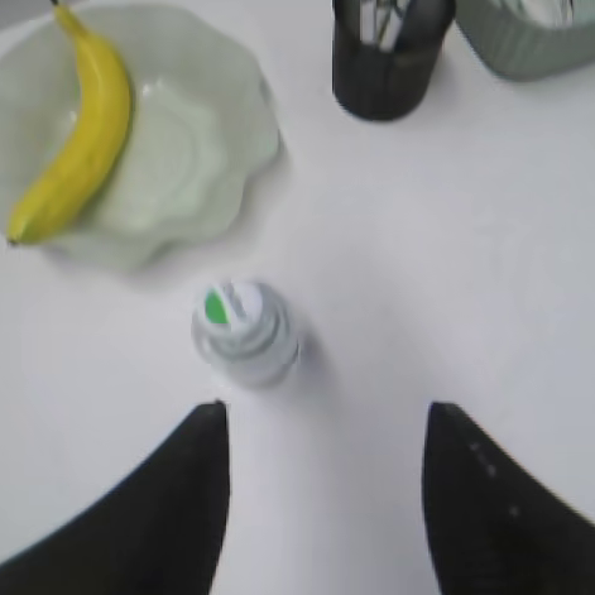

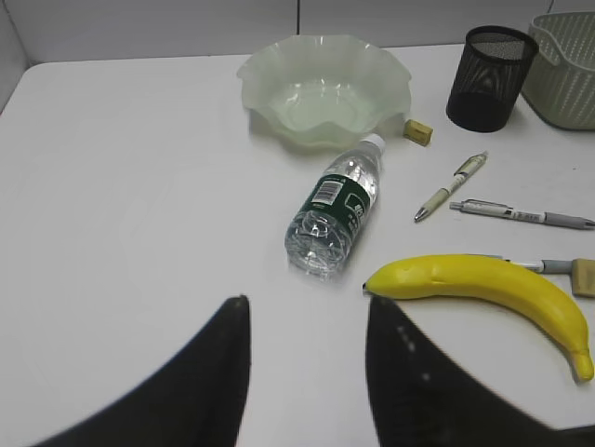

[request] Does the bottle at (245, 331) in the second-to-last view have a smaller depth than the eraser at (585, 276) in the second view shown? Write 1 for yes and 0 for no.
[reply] 1
